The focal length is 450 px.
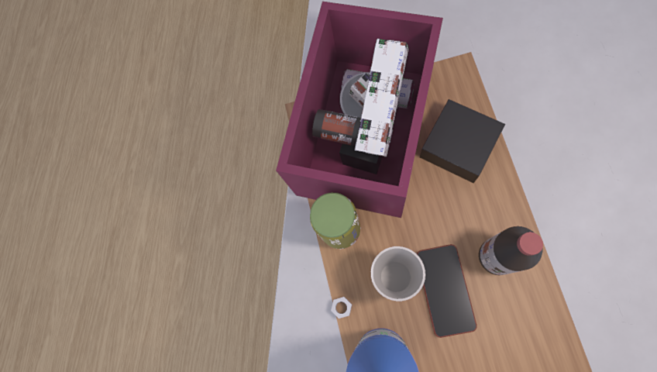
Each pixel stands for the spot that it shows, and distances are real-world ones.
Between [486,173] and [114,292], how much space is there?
4.293 feet

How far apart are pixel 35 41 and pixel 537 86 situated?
6.285 ft

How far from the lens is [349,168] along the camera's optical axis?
2.788 ft

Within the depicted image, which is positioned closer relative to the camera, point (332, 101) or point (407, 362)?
point (407, 362)

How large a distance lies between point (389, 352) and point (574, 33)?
718mm

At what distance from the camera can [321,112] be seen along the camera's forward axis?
0.747 meters

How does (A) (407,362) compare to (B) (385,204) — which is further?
(B) (385,204)

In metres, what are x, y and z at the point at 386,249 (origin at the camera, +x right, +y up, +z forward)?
(0.090, -0.099, 0.696)

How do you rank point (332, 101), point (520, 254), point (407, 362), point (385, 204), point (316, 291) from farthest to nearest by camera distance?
point (332, 101) > point (316, 291) > point (385, 204) > point (520, 254) > point (407, 362)

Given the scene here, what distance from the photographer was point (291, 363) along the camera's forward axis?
779 millimetres

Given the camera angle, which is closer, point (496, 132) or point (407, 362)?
point (407, 362)

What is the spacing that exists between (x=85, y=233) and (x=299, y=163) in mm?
1192

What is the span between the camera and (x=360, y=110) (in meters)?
0.808

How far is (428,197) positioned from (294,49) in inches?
42.05

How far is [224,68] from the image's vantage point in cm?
171.1

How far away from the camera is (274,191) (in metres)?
1.568

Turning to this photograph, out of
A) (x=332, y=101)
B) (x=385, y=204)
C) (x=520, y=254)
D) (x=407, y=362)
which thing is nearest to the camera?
(x=407, y=362)

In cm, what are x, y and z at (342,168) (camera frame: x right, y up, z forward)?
(2.7, 3.3, 85.1)

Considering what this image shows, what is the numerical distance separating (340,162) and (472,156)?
0.238 m

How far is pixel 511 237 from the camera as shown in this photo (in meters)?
0.643

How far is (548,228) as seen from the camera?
0.786 meters

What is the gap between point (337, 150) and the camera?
0.861 metres

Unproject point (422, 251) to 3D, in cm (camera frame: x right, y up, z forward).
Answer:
(16.5, -11.5, 79.2)
